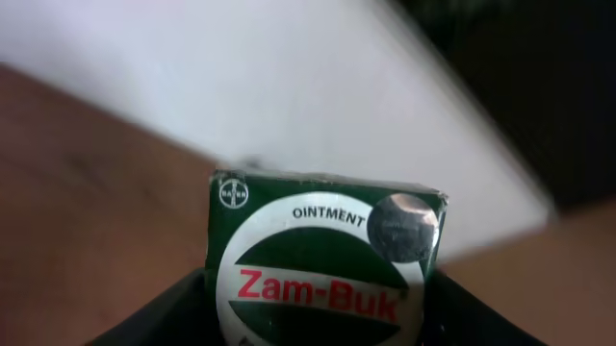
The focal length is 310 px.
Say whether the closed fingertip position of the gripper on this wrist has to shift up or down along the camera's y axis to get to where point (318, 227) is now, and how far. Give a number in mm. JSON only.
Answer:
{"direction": "up", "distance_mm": 20}

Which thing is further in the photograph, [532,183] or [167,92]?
[532,183]

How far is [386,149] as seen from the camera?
582mm

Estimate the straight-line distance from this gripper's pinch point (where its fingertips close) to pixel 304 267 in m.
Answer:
0.020

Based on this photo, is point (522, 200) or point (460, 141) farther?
point (522, 200)

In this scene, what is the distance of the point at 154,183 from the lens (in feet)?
1.553

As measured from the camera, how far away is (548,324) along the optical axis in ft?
2.709

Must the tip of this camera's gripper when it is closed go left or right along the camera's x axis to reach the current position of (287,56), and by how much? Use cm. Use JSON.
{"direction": "left", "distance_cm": 2.9}

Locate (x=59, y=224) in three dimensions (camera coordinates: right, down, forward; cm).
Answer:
(-29.4, 6.0, 36.3)

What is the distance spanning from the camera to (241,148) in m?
0.549

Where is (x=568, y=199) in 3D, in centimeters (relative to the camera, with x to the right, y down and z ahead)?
(71.2, 7.1, 85.1)

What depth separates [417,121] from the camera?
529 mm

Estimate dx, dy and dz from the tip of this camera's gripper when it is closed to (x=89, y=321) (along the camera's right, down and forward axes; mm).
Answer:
(-244, 131, 249)

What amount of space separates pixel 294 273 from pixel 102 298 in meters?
0.390

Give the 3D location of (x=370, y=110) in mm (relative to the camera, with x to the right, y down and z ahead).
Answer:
(96, -101, 497)

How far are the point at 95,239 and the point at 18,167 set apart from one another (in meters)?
0.118

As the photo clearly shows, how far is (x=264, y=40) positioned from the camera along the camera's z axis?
390mm

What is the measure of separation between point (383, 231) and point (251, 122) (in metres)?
0.447

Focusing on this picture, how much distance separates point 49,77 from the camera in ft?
1.369

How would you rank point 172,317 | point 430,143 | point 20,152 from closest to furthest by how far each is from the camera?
point 172,317 → point 20,152 → point 430,143

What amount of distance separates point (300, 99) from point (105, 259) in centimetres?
33.4

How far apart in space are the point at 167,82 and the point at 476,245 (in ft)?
3.311

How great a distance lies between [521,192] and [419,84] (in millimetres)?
501

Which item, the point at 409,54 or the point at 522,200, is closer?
the point at 409,54

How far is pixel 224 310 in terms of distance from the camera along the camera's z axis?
81 mm

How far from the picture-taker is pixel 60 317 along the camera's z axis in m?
0.328

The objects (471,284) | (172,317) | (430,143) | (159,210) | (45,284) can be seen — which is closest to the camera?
(172,317)
